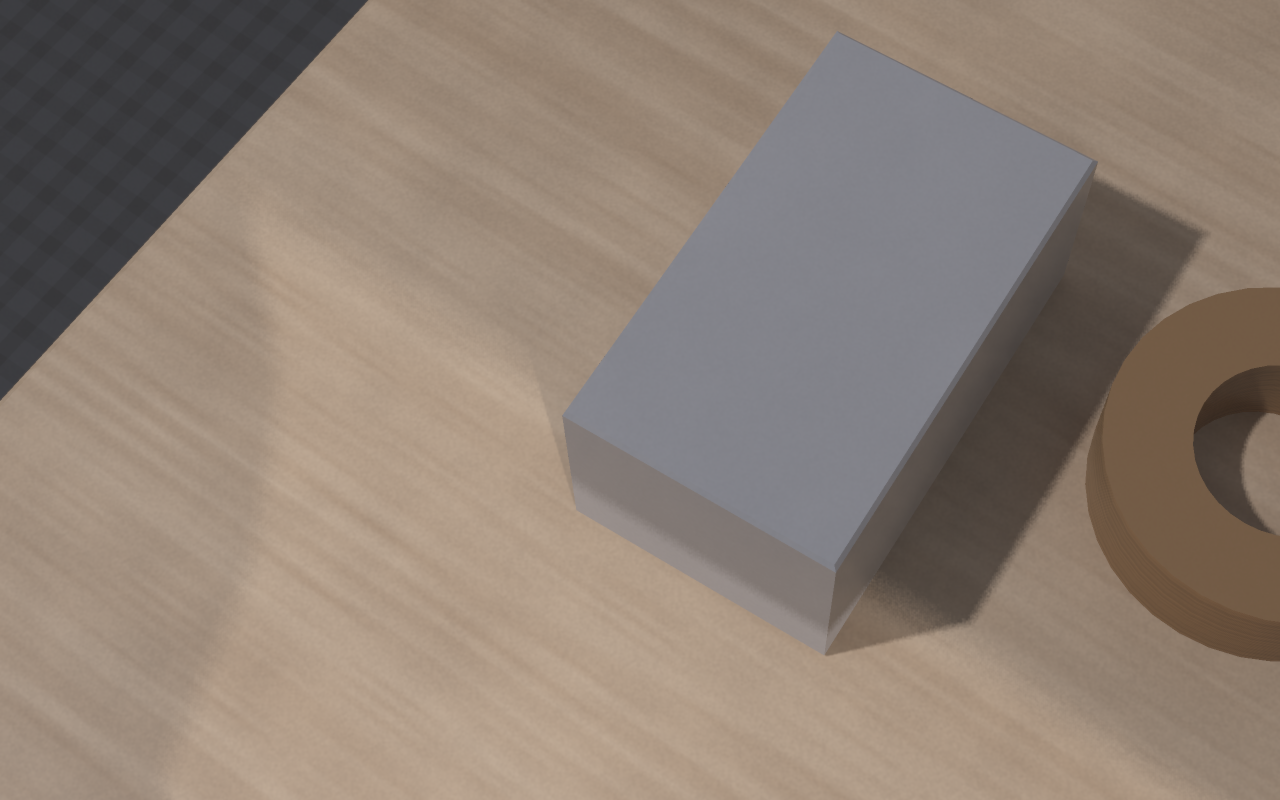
**Question:** Need the block's length. Use inches.
**Answer:** 3.8 inches, roughly.

